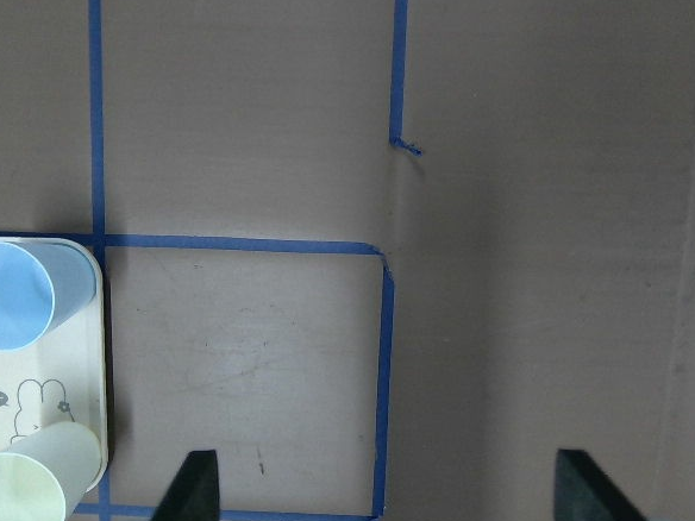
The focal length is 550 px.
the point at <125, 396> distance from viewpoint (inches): 19
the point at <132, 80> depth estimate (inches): 17
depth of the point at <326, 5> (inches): 17
